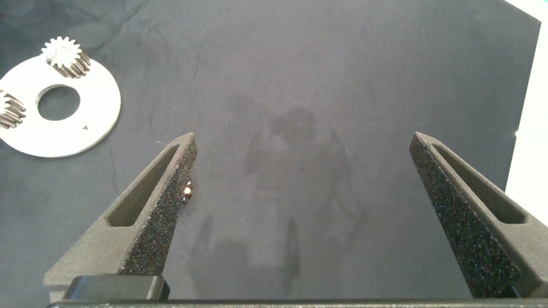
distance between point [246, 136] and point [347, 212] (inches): 6.7
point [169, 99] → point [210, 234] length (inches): 7.4
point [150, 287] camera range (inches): 2.5
